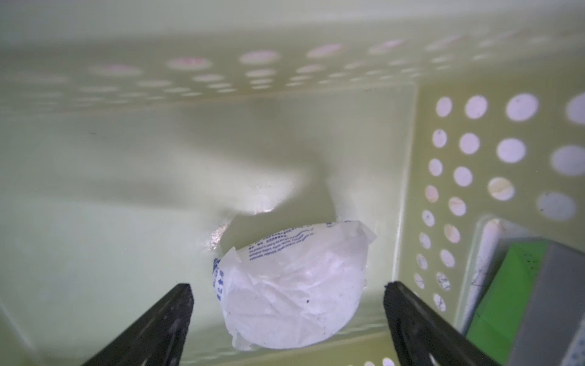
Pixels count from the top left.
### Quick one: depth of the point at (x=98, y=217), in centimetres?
11.8 cm

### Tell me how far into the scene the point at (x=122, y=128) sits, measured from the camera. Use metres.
0.106 m

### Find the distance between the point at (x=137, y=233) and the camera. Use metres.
0.124 m

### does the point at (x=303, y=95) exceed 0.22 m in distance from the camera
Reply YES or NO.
NO

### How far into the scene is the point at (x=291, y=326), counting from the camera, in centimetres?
12.8 cm

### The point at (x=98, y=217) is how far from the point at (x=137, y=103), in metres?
0.067 m

